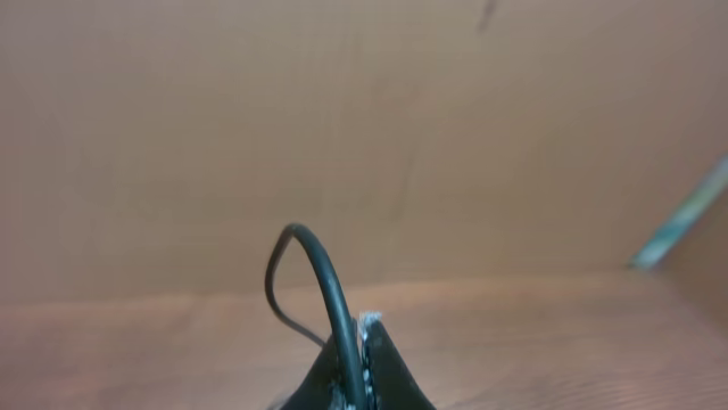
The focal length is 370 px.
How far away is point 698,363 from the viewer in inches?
29.09

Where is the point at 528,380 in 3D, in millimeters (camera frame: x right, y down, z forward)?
(289, 310, 651)

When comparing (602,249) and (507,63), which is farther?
(602,249)

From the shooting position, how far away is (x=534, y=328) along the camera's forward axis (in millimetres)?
748

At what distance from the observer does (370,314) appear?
2.350ft

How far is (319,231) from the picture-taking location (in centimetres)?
67.2

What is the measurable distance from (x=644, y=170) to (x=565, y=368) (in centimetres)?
43.2

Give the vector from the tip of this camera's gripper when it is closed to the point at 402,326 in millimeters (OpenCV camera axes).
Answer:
(71, 195, 610)

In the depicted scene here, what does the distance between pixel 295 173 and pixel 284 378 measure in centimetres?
32.9

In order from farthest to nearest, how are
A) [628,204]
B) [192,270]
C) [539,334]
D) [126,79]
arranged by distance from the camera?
[628,204]
[539,334]
[192,270]
[126,79]

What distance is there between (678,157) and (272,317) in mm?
872

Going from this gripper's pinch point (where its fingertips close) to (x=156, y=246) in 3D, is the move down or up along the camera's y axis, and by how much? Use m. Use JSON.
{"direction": "down", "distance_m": 0.034}

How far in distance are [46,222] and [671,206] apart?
1.23 m

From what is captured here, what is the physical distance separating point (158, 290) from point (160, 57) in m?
0.42

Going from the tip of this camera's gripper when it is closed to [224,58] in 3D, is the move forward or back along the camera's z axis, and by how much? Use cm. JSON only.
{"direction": "forward", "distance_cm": 36.8}

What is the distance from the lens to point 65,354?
1.871 ft

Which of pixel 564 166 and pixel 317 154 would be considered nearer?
pixel 317 154

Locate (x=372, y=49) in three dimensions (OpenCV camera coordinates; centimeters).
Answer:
(0.9, -20.9, 49.3)

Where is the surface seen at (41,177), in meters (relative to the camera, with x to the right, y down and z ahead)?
(-0.448, -0.040, 0.505)

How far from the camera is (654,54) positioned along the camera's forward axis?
0.59 metres

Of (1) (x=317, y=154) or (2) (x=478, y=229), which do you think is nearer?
(1) (x=317, y=154)

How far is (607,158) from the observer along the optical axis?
710mm

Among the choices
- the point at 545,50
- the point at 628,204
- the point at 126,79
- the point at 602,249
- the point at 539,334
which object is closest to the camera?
the point at 126,79

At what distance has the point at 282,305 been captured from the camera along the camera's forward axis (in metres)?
0.70

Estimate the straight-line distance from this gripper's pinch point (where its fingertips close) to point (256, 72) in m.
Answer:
0.46

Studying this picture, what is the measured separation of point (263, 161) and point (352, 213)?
0.605ft

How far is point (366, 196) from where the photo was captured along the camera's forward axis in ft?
2.12
